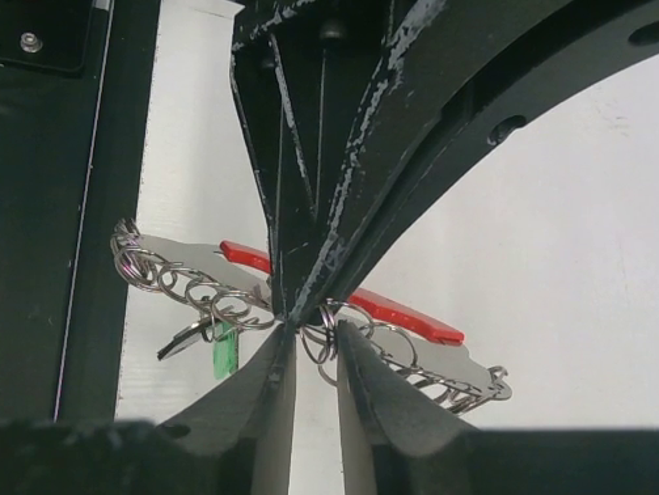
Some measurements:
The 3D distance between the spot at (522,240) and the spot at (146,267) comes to 37.7 cm.
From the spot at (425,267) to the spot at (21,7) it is 36.2 cm.
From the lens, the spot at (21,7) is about 37.4 cm away.
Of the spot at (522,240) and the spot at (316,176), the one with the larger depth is the spot at (522,240).
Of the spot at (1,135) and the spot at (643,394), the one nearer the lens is the spot at (1,135).
